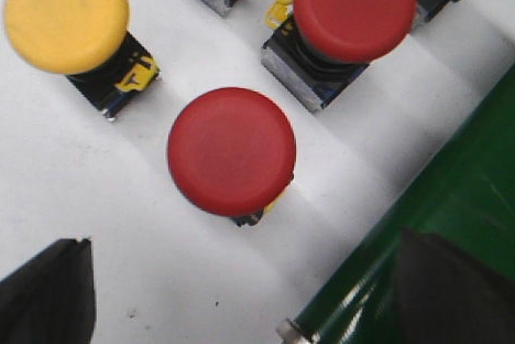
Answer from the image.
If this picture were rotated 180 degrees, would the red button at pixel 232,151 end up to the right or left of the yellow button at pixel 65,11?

Left

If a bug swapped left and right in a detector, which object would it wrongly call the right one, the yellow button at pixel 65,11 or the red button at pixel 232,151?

The yellow button

